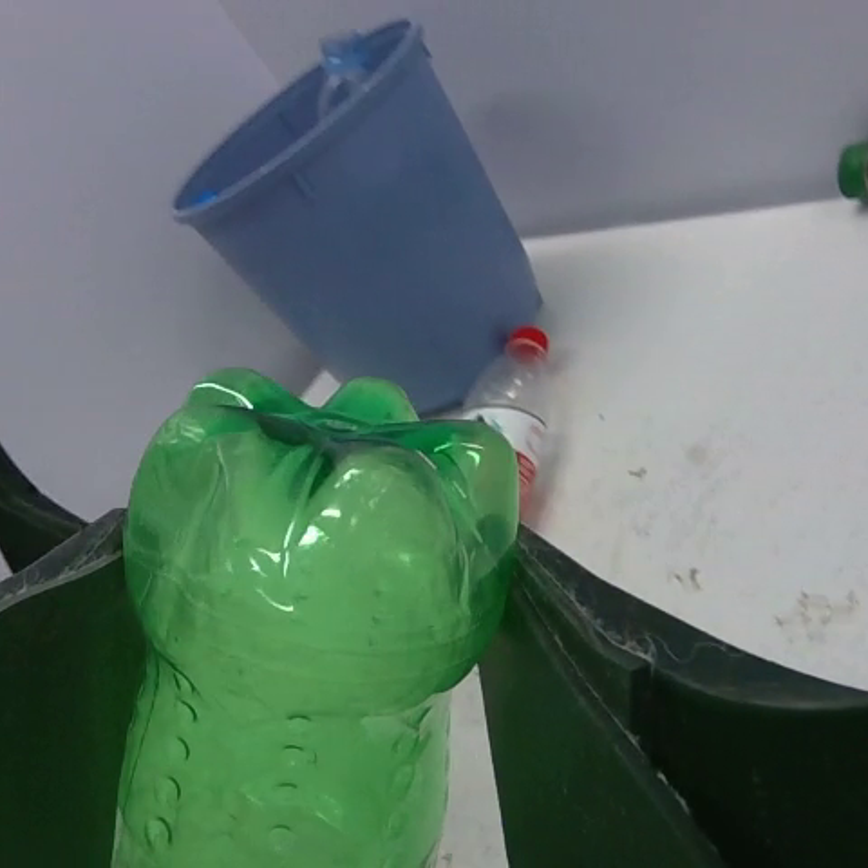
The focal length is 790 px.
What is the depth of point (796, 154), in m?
0.600
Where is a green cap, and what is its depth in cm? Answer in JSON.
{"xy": [858, 158], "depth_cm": 54.2}
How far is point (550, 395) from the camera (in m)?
0.627
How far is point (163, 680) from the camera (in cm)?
11.1
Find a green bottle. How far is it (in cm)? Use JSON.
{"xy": [324, 519], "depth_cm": 9.8}
